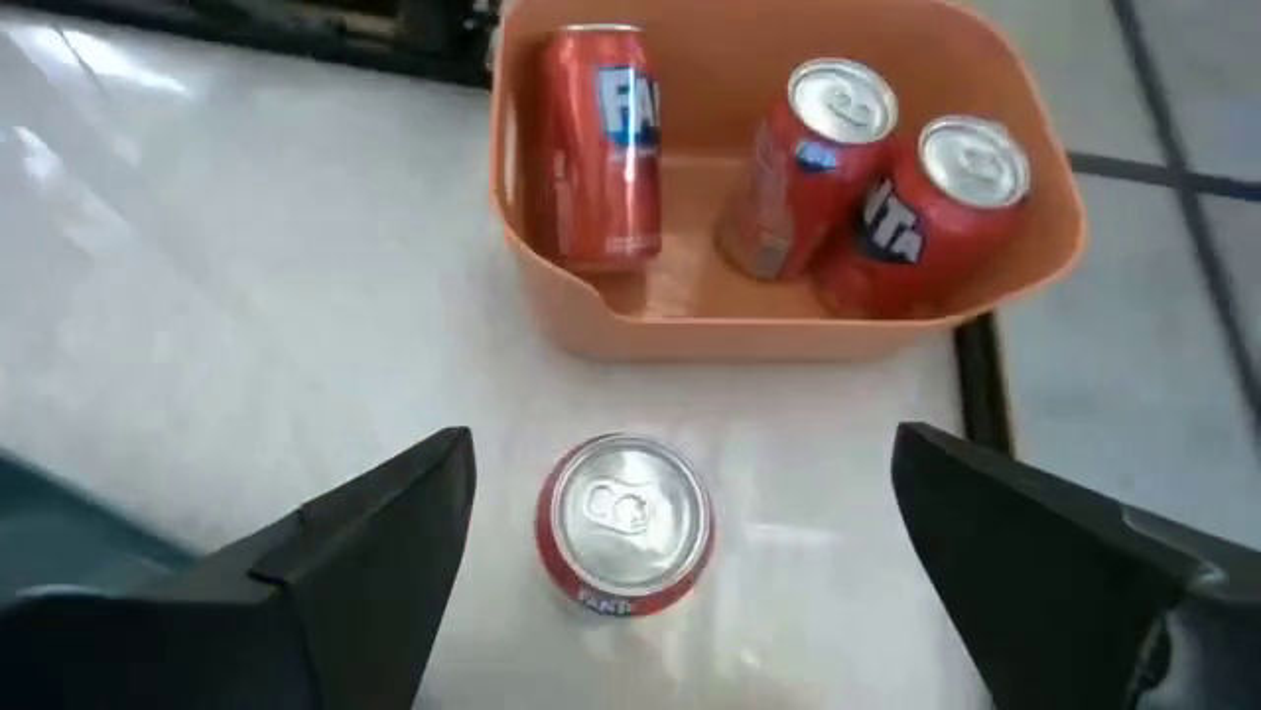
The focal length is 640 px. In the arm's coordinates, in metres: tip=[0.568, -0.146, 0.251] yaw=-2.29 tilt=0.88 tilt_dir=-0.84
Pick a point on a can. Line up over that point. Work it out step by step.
Can: pixel (629, 523)
Where the gripper would land: (613, 582)
Gap right in the image ≈ 0.006 m
Gap up in the image ≈ 0.019 m
Image right, in the arm's axes = (cos(yaw), sin(yaw)) = (cos(-2.29), sin(-2.29)) = (-0.659, -0.752)
Image up, in the arm's axes = (-sin(yaw), cos(yaw)) = (0.752, -0.659)
Move = gap right * image right + gap up * image up = 0.006 * (-0.659, -0.752) + 0.019 * (0.752, -0.659) = (0.010, -0.017) m
Target = tip + move = (0.568, -0.146) + (0.010, -0.017) = (0.578, -0.163) m
Distance to move = sqrt(0.010^2 + (-0.017)^2) = 0.01972 m
Already lined up (within 0.02 m)? 0.01972 < 0.02, so yes
